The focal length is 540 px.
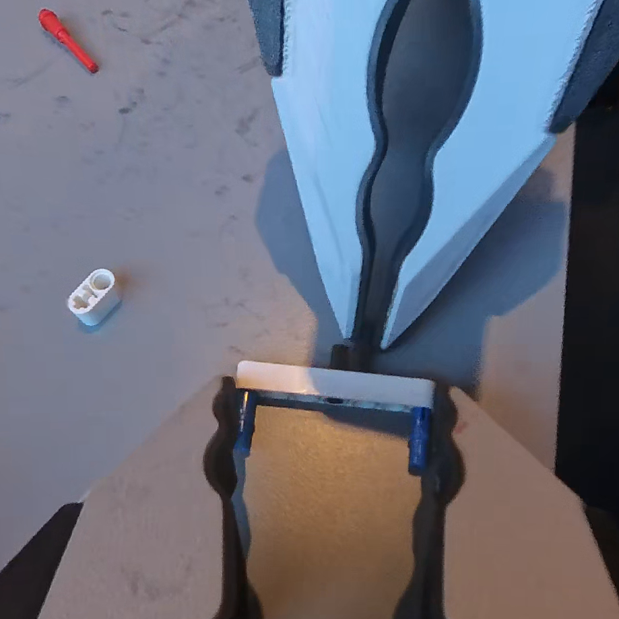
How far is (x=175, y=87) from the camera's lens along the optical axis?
8.03 inches

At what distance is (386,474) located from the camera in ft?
0.46

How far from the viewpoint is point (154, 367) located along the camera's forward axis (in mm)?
158

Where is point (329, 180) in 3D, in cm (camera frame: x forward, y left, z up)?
(13.7, -0.5, 2.7)

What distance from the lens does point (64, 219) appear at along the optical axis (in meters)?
0.18

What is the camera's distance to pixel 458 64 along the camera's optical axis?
0.20m

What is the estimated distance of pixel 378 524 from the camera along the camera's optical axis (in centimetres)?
13.4

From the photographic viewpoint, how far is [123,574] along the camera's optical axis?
0.07 m

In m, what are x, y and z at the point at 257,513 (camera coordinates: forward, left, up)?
(0.137, 0.013, -0.056)

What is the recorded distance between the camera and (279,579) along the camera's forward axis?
0.13 meters

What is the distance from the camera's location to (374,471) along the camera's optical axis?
0.14 metres

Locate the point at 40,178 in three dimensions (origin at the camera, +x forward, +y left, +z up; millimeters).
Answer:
(189, 82, 35)
